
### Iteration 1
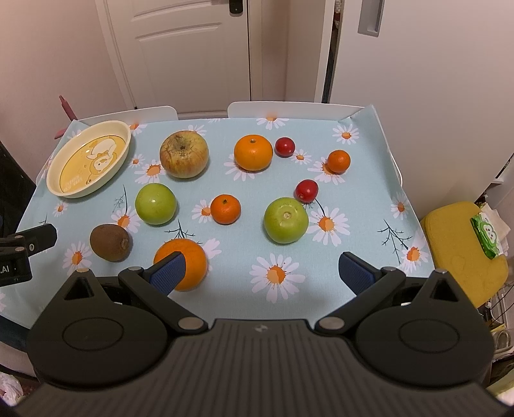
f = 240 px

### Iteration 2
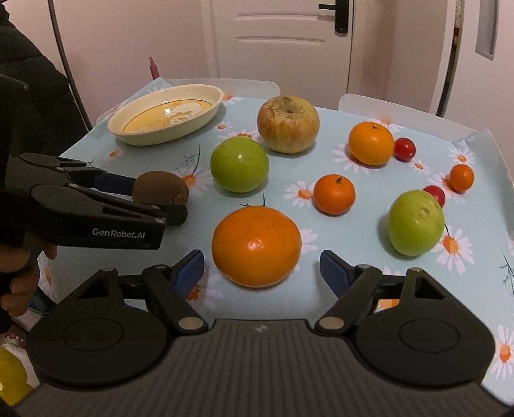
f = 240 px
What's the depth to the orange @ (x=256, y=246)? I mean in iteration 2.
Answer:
It's about 14.0cm away.
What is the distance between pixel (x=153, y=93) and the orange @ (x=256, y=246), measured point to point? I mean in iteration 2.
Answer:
Roughly 41.5cm.

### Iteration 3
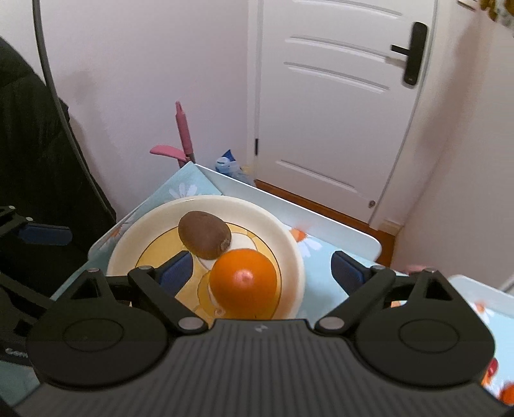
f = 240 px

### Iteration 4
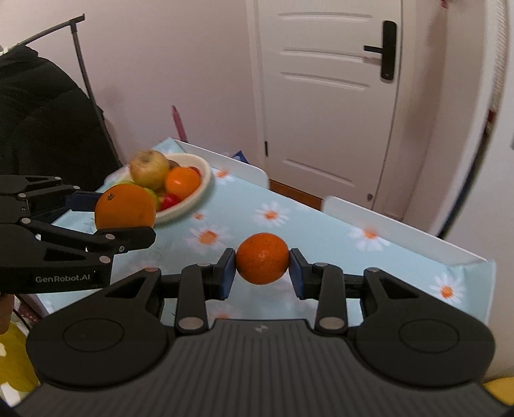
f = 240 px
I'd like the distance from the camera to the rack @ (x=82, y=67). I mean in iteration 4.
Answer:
About 45.2cm from the camera.
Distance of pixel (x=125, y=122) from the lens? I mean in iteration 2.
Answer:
Its depth is about 36.5cm.
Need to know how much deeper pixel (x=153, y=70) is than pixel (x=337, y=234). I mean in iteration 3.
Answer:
My estimate is 38.6cm.
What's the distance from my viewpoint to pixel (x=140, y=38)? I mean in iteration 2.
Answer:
Around 76.7cm.
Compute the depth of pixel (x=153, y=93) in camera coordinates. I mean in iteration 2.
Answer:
I'd estimate 40.8cm.
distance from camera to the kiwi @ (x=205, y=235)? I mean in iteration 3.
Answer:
Roughly 24.3cm from the viewpoint.
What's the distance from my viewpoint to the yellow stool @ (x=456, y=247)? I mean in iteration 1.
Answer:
The depth is 62.6cm.
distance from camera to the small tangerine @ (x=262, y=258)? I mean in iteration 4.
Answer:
It's about 12.8cm away.
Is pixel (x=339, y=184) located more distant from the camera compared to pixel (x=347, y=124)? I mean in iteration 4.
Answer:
Yes
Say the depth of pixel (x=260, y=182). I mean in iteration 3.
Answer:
154.9cm.
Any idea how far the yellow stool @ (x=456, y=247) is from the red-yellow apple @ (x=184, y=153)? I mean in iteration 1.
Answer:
Looks like 89.2cm.
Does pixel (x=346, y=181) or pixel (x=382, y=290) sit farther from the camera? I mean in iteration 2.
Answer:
Pixel (x=346, y=181), it's more distant.
